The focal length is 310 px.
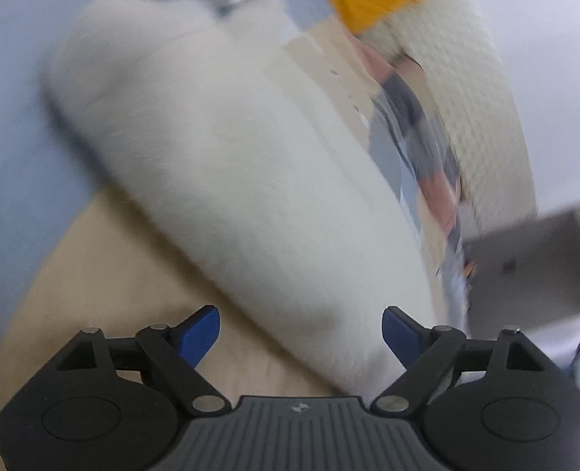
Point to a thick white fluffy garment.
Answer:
(239, 164)

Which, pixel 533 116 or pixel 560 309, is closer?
pixel 533 116

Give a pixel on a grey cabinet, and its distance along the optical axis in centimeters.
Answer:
(531, 261), 150.5 centimeters

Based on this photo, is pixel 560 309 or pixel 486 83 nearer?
pixel 486 83

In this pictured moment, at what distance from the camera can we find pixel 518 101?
101.9 cm

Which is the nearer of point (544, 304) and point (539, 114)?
point (539, 114)

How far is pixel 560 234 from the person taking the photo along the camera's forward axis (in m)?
1.30

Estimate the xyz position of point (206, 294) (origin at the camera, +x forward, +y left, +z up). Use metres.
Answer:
(0.178, 0.049, -0.034)

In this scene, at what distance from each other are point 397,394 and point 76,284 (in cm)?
13.4

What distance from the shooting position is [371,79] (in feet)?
2.43

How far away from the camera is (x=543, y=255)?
144.0 centimetres

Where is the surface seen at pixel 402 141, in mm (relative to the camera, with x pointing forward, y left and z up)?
(839, -322, 275)

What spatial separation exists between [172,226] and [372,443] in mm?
124

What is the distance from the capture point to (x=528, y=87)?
3.152 feet

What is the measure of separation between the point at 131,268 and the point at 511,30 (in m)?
1.48

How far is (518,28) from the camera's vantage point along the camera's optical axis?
80.9 centimetres

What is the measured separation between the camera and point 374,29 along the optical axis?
93.1 centimetres

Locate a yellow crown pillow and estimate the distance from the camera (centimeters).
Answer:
[373,2], 77.0 centimeters

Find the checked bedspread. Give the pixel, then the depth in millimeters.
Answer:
(106, 267), 132 millimeters

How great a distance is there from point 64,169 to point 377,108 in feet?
2.50

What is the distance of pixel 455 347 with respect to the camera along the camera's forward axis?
3.25 inches

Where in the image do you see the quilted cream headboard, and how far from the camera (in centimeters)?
[481,101], 101.7 centimeters
